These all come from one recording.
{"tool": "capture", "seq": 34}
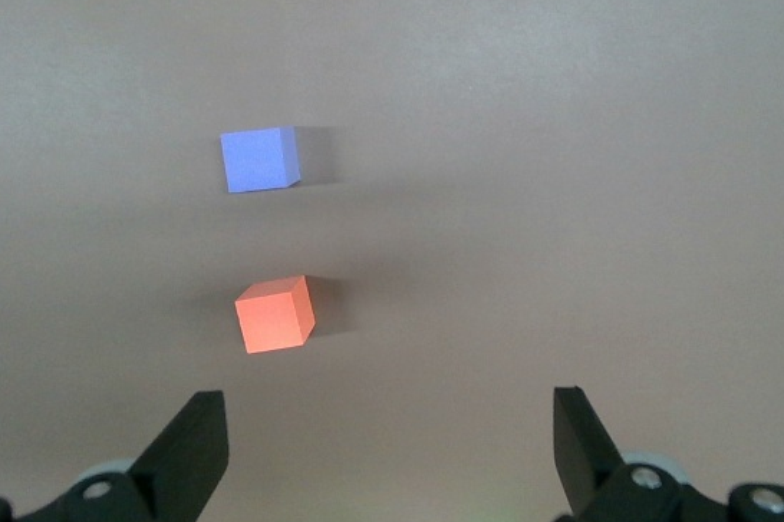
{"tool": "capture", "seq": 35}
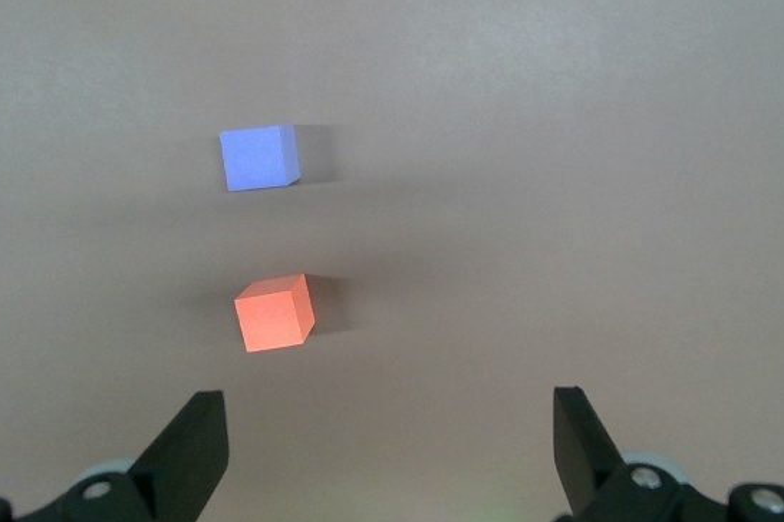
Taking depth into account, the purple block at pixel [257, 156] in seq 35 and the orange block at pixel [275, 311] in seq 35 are 16.3 cm apart.
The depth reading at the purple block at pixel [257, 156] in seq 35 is 54.8 cm.
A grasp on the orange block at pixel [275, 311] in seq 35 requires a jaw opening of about 8.2 cm.
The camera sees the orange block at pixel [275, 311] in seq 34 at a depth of 58.0 cm.
